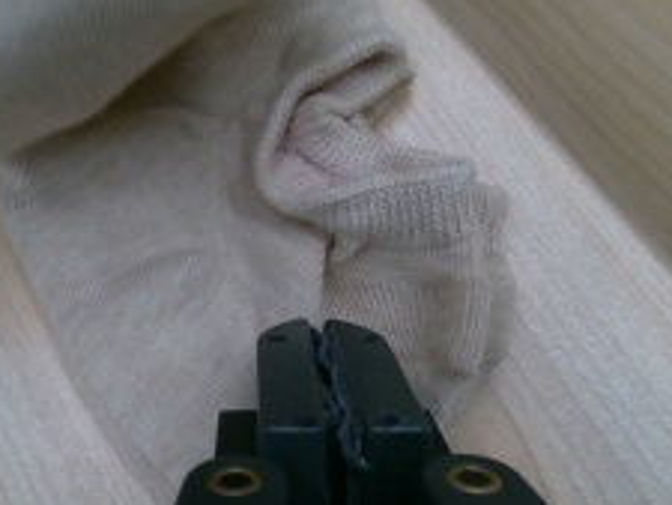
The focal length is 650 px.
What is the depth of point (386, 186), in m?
0.10
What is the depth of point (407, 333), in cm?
10.1
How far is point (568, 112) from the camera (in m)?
0.13
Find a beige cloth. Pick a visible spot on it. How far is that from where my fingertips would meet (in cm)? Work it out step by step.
Where the fingertips would meet: at (313, 366), depth: about 11.2 cm
Beige cloth: at (162, 100), depth: about 12.4 cm
Forward = object depth - fingertip depth = 12.4 - 11.2 = 1.2 cm
Right of the fingertips: about -2.8 cm
Down from the fingertips: about -5.0 cm
Total distance = sqrt(forward^2 + right^2 + down^2) = sqrt(1.2^2 + (-2.8)^2 + (-5.0)^2) = 5.9 cm
